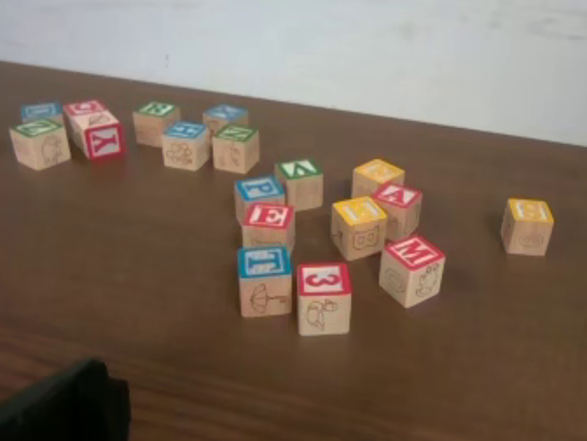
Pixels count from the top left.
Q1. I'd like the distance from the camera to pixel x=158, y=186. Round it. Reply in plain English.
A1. In this image, the depth of pixel x=158, y=186 is roughly 49 cm.

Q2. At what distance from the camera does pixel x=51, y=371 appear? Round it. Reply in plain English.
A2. Along the camera's viewing axis, pixel x=51, y=371 is 33 cm out.

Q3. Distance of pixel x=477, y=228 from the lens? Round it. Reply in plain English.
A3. The range from the camera to pixel x=477, y=228 is 44 cm.

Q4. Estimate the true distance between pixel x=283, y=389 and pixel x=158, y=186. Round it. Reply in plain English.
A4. The segment joining pixel x=283, y=389 and pixel x=158, y=186 has a length of 24 cm.

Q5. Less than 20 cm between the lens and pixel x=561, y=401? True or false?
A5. false

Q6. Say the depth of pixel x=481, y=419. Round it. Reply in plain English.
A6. In this image, the depth of pixel x=481, y=419 is roughly 29 cm.

